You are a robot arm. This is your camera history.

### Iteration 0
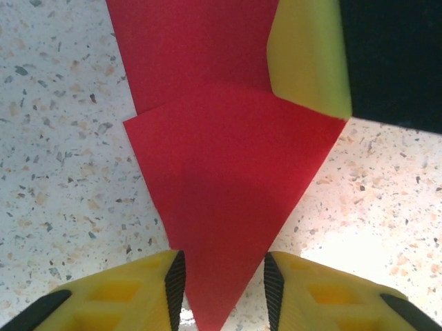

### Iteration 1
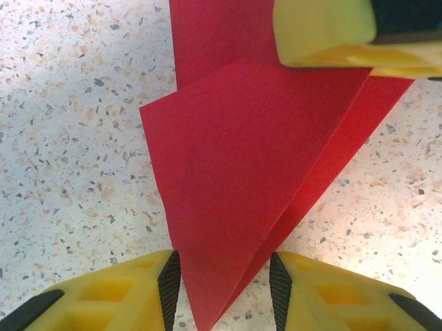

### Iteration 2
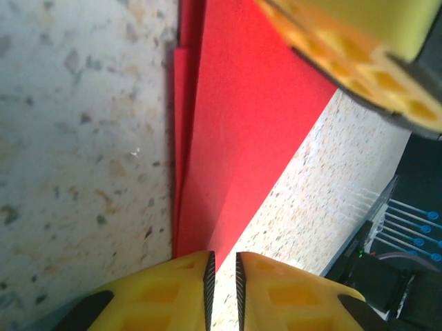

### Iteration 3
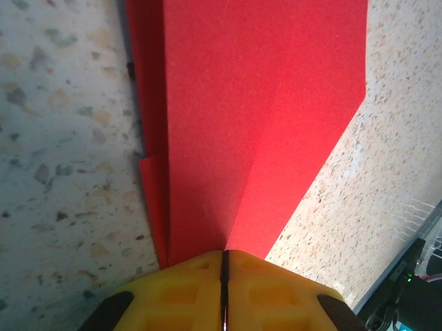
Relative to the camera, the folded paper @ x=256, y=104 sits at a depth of 7.7 cm.
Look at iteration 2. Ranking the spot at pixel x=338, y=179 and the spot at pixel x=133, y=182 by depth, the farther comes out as the spot at pixel x=338, y=179.
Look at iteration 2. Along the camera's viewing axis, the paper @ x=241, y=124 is 7.9 cm out.
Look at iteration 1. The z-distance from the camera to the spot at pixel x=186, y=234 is 10.3 cm.
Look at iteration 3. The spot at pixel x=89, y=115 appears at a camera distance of 5.2 cm.
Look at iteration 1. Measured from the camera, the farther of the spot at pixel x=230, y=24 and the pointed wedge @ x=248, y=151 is the spot at pixel x=230, y=24.
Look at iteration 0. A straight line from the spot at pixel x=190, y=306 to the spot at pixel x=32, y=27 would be 12.3 cm long.
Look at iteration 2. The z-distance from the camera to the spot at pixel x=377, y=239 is 66.2 cm.
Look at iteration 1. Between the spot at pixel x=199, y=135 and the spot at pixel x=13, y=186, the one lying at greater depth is the spot at pixel x=13, y=186.
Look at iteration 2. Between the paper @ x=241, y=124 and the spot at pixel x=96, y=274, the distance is 5.4 cm.
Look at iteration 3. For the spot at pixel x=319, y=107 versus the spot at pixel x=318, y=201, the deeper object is the spot at pixel x=318, y=201.
